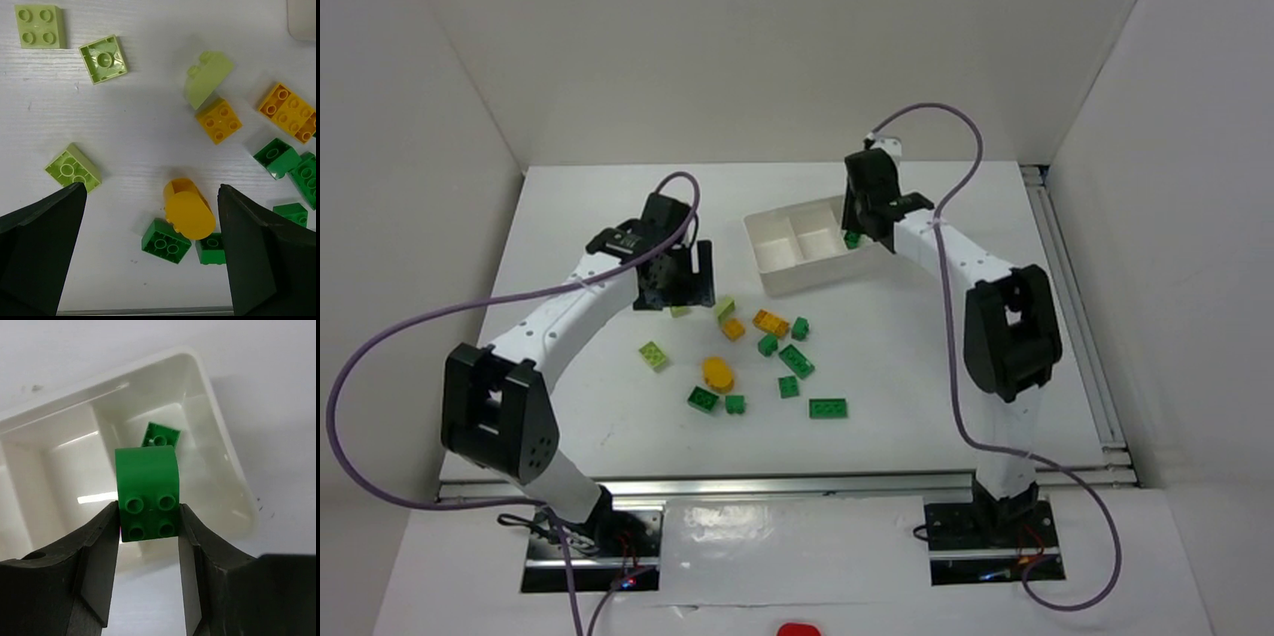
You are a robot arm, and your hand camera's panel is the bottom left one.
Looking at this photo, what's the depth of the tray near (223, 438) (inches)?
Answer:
6.9
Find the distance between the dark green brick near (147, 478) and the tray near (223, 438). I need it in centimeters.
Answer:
7.4
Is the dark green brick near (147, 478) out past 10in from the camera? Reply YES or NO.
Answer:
NO.
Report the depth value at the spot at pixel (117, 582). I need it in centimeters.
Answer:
27.3
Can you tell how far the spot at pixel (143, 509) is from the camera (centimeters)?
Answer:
13.2
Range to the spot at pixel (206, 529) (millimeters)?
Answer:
102
